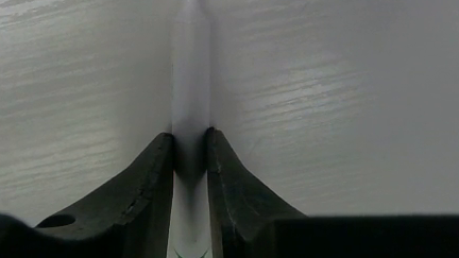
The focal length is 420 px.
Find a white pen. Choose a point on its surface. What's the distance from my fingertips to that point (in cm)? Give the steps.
Where the fingertips would meet: at (190, 141), depth ≈ 14.9 cm
White pen: at (189, 221), depth ≈ 15.0 cm
Forward = object depth − fingertip depth = 15.0 − 14.9 = 0.1 cm
Right of the fingertips ≈ 0.0 cm
Down from the fingertips ≈ 2.9 cm
Distance = √(forward² + right² + down²) = √(0.1² + 0.0² + 2.9²) = 2.9 cm
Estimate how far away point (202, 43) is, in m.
0.137
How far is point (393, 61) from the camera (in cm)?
14.7
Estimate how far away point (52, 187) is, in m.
0.152
